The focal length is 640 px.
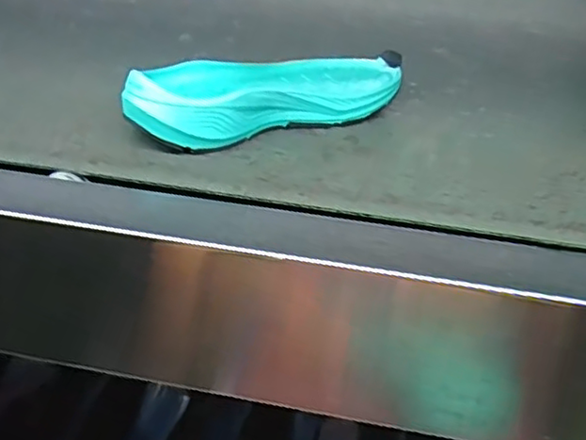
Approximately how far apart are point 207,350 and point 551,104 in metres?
0.380

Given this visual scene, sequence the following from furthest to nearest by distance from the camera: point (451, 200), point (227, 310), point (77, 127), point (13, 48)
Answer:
1. point (227, 310)
2. point (13, 48)
3. point (77, 127)
4. point (451, 200)

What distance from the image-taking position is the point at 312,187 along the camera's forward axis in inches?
14.16

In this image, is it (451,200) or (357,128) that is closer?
(451,200)

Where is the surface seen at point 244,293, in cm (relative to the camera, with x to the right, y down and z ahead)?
(-4.7, 7.0, 61.6)

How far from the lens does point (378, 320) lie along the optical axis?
1.854ft

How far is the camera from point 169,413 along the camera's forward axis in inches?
32.56

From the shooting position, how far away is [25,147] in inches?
15.37

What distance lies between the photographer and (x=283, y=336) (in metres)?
0.590

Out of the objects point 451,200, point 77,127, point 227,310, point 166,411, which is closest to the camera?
point 451,200

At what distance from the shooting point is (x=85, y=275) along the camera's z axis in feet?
2.285

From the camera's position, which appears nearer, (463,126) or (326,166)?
(326,166)

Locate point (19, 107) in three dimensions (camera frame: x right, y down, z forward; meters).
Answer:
(-0.190, -0.078, 0.444)

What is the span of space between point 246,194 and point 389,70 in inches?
7.64

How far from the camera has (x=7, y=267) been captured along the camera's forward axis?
66.1cm

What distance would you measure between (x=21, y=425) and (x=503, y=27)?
0.700 metres

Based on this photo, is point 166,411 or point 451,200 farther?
point 166,411

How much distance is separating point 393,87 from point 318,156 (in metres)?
0.111

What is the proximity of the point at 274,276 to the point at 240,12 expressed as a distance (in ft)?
0.927

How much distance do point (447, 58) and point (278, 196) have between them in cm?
32.9

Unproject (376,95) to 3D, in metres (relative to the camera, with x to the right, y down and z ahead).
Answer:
(0.059, -0.088, 0.459)

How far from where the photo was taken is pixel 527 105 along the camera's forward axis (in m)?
0.506

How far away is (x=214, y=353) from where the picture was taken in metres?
0.627
